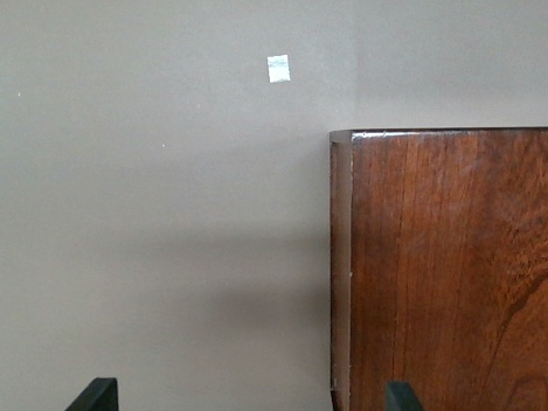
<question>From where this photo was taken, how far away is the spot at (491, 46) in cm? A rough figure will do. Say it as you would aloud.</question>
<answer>Fifty-two centimetres</answer>
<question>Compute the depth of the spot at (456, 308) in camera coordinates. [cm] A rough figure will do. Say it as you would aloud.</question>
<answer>Thirty-six centimetres</answer>
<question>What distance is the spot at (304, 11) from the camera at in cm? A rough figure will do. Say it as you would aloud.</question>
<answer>Fifty-three centimetres</answer>
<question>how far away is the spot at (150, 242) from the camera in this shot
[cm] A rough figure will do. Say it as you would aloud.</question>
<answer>Fifty-seven centimetres</answer>
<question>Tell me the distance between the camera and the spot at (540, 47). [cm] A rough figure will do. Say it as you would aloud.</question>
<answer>Fifty-two centimetres</answer>
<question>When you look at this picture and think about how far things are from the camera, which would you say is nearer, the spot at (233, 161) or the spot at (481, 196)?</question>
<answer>The spot at (481, 196)</answer>
